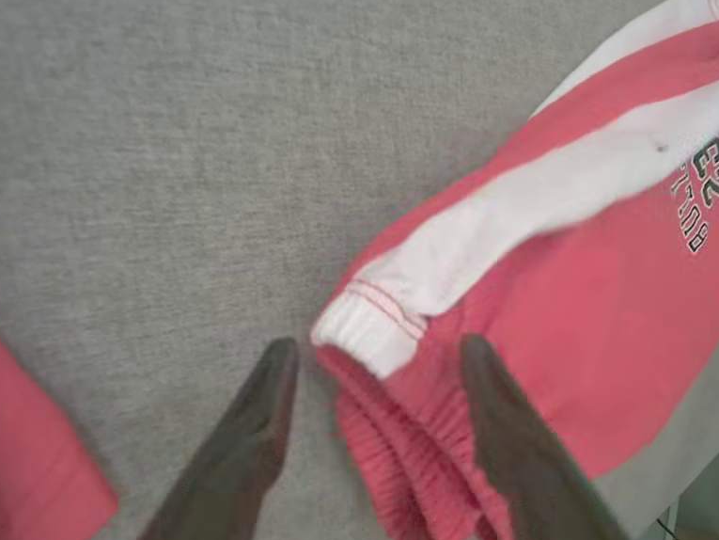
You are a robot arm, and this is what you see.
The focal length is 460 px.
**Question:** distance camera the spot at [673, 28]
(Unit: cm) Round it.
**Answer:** 22 cm

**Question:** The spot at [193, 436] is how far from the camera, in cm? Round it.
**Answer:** 12 cm

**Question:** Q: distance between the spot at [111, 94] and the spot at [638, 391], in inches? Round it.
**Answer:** 9 in

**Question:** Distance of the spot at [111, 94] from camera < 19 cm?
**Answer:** yes

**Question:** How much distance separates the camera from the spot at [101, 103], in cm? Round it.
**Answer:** 10 cm

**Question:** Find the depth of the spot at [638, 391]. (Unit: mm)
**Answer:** 203 mm

